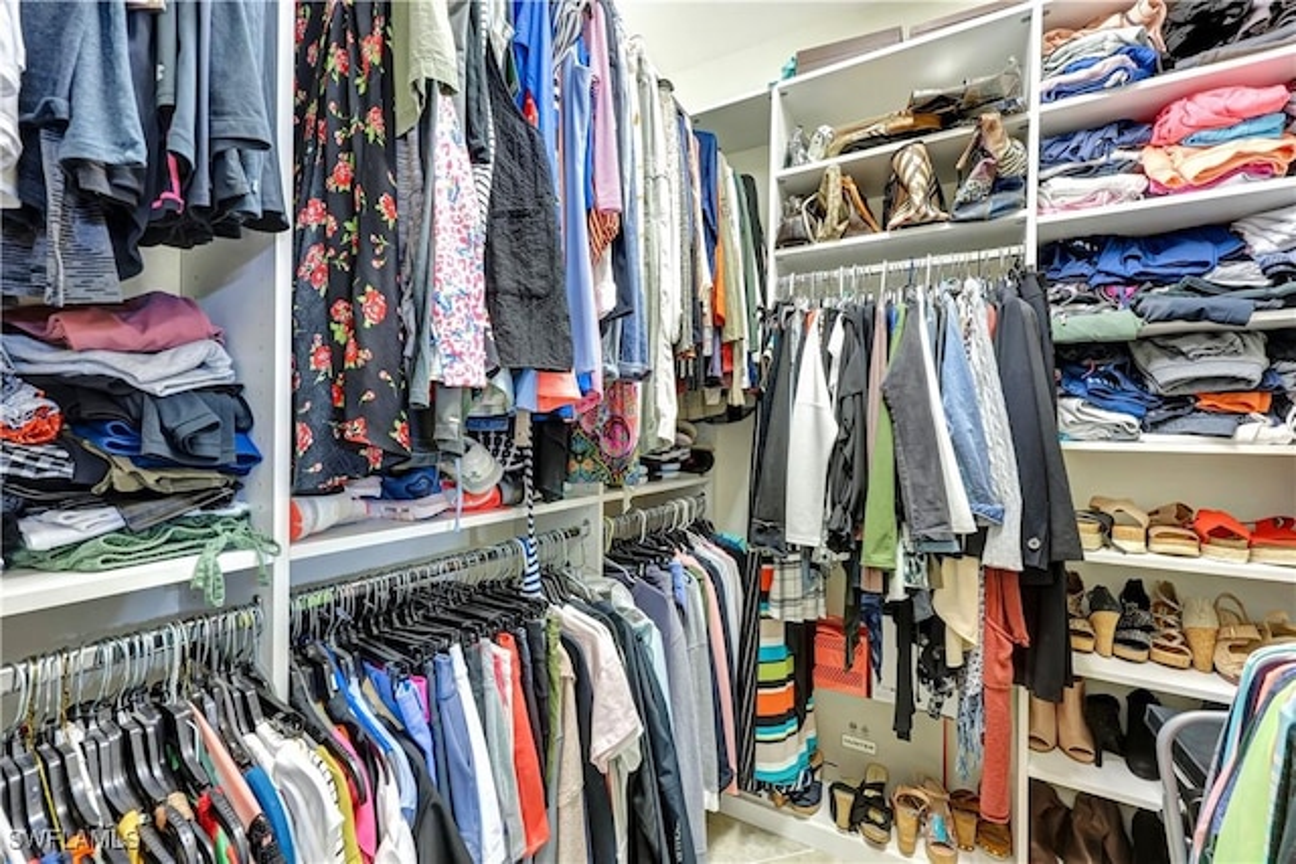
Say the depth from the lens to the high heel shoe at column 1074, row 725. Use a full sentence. From the viewpoint of this photo, the high heel shoe at column 1074, row 725 is 156 cm away.
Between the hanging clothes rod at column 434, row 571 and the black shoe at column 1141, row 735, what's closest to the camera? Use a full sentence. Of the hanging clothes rod at column 434, row 571 and the black shoe at column 1141, row 735, the camera is closer to the hanging clothes rod.
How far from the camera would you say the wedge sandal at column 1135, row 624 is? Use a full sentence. From where the picture was taken, the wedge sandal at column 1135, row 624 is about 155 cm away.
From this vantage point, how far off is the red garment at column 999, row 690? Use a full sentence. Measured from the camera, the red garment at column 999, row 690 is 151 cm away.
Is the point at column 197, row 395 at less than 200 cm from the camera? yes
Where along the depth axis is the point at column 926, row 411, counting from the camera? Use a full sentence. The camera's distance to the point at column 926, row 411 comes out to 145 cm.
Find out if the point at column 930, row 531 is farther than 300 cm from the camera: no
